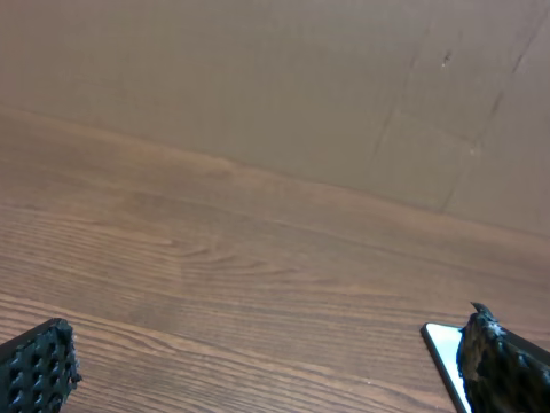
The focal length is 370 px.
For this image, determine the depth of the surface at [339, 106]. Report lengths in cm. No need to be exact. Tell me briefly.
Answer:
The depth of the surface at [339, 106] is 58 cm.
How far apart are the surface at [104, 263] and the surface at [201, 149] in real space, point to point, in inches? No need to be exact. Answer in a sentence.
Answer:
The vector from the surface at [104, 263] to the surface at [201, 149] has a length of 12 in.
